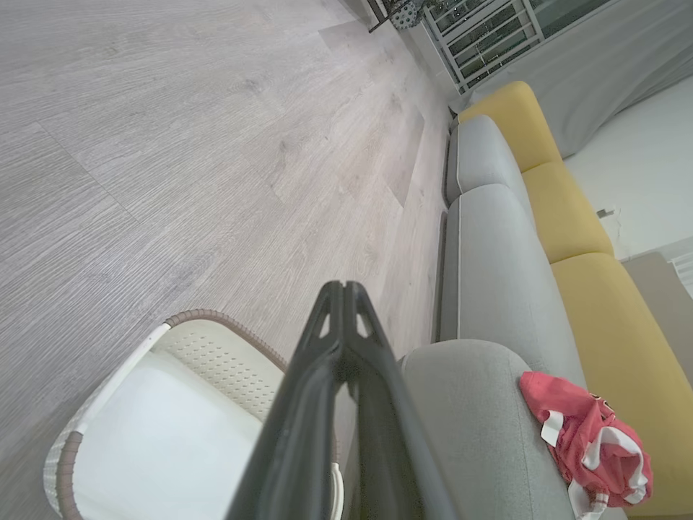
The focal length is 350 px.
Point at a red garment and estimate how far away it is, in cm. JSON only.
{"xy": [594, 443], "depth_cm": 52.8}
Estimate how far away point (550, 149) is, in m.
2.805
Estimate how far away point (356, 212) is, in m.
1.122
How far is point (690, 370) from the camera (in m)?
1.431
